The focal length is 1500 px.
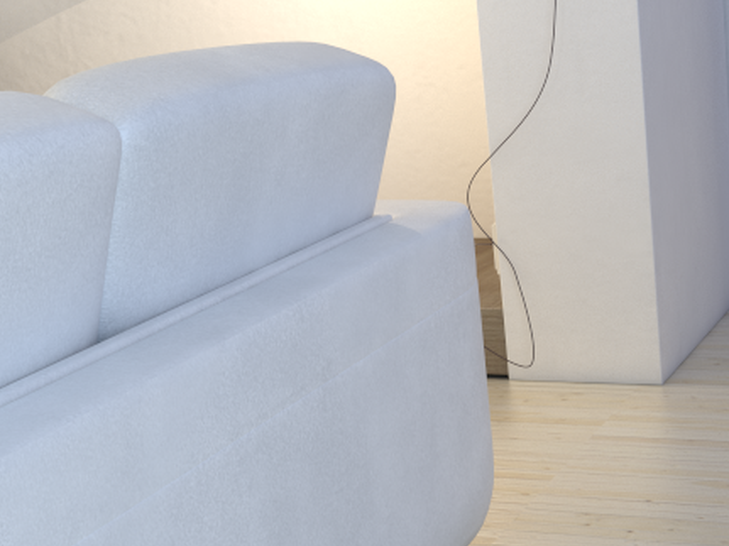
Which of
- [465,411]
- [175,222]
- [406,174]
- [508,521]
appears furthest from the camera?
[406,174]

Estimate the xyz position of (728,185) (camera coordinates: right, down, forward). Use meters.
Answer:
(0.90, -0.22, 3.64)

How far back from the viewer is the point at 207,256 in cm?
182

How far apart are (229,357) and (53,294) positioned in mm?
197

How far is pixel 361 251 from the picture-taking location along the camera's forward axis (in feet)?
6.56

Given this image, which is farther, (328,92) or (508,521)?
(508,521)

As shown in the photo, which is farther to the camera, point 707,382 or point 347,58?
point 707,382

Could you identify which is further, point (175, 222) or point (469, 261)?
point (469, 261)

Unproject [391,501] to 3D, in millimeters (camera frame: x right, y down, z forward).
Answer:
(36, 300, 1985)

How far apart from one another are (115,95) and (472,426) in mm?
817

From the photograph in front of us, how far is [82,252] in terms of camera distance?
62.5 inches

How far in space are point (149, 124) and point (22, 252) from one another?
0.76 feet

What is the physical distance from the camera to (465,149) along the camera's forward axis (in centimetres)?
399

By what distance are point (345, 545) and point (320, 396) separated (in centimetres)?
20

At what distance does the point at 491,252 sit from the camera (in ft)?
12.6

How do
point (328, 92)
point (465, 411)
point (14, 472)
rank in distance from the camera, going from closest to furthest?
point (14, 472) < point (328, 92) < point (465, 411)

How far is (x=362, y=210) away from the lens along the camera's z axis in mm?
2186

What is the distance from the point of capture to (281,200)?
76.6 inches

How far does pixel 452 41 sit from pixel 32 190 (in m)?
2.57

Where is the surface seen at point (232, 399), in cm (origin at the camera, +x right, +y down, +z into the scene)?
(-14, 14, 164)

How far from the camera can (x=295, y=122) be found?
191 cm

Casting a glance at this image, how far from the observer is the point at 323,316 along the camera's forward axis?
1823 millimetres

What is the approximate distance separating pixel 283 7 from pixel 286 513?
2.59 metres
